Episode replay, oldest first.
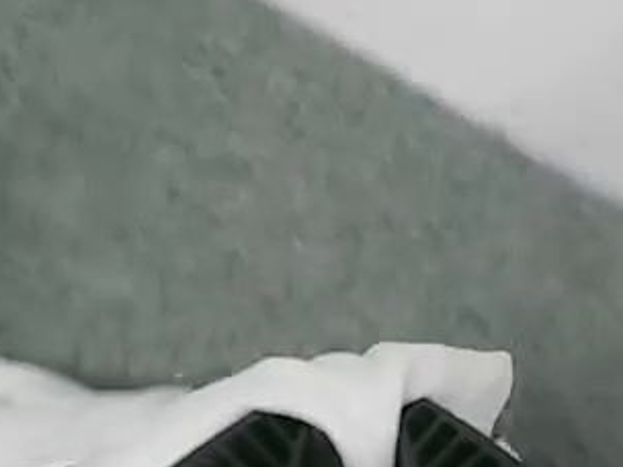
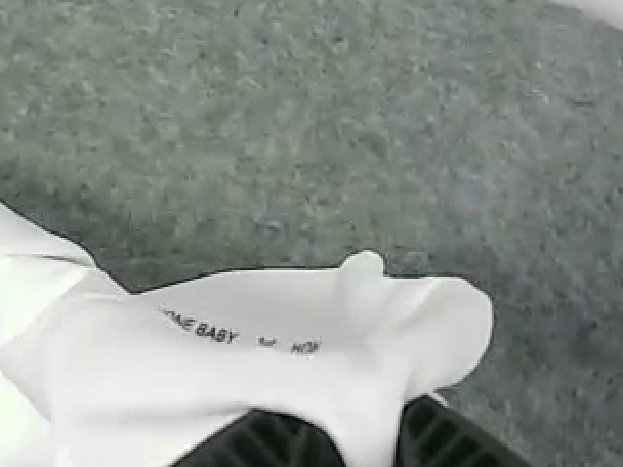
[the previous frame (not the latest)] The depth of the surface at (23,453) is 30.5cm.
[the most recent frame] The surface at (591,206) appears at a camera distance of 35.5cm.
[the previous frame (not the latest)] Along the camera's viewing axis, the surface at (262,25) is 43.6cm out.
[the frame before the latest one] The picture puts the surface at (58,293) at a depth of 35.8cm.
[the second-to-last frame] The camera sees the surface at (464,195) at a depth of 41.8cm.
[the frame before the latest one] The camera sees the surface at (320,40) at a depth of 43.9cm.
